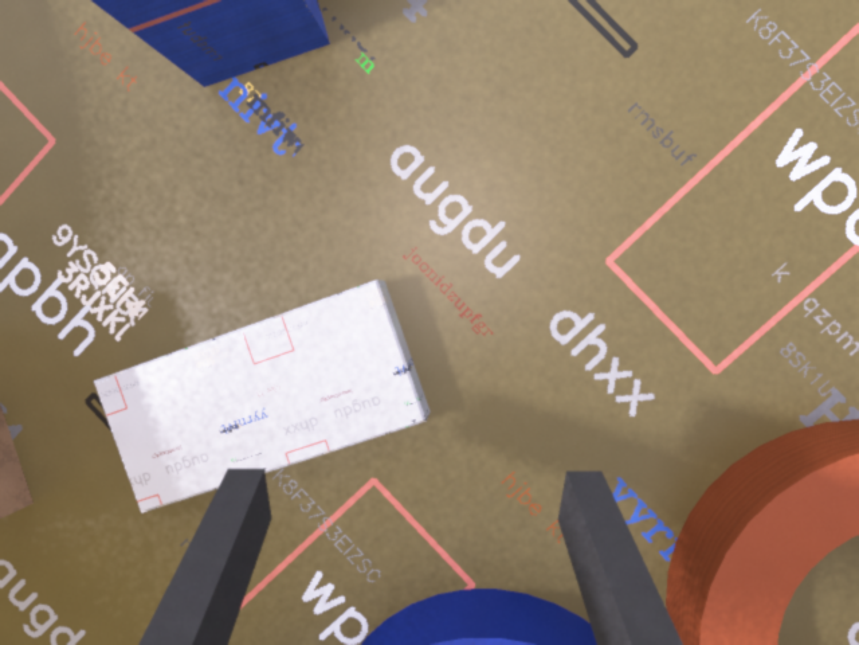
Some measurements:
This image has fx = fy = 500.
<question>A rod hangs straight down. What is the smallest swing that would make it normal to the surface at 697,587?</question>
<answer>90 deg.</answer>
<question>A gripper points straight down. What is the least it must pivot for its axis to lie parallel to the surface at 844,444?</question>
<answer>0 deg.</answer>
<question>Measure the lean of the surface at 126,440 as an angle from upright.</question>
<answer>90 deg.</answer>
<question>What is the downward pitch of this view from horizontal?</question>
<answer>84 deg.</answer>
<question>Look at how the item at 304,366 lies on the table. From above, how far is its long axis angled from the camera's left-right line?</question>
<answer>19 deg.</answer>
